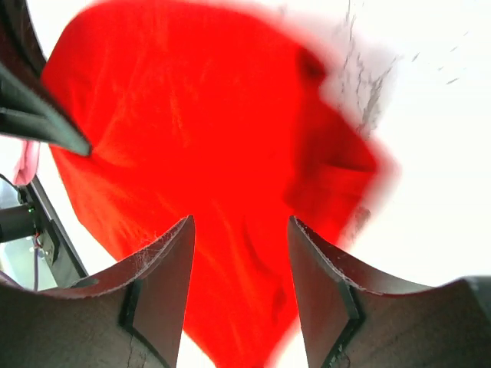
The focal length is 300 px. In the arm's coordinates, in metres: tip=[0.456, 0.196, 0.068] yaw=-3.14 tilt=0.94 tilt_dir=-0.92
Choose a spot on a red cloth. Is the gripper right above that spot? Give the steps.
Red cloth: at (195, 103)
Going straight down, the gripper lands at: (291, 207)
Gap right in the image ~ -0.079 m
Gap up in the image ~ 0.067 m
Image right, in the arm's axes = (cos(yaw), sin(yaw)) = (cos(-3.14), sin(-3.14)) = (-1.000, -0.002)
Image up, in the arm's axes = (-sin(yaw), cos(yaw)) = (0.002, -1.000)
Move = gap right * image right + gap up * image up = -0.079 * (-1.000, -0.002) + 0.067 * (0.002, -1.000) = (0.079, -0.067) m
Goal = tip + move = (0.456, 0.196) + (0.079, -0.067) = (0.535, 0.129) m
Distance to move = sqrt(0.079**2 + (-0.067)**2) = 0.104 m
Lined up (within 0.02 m)? 0.104 >= 0.02, so no
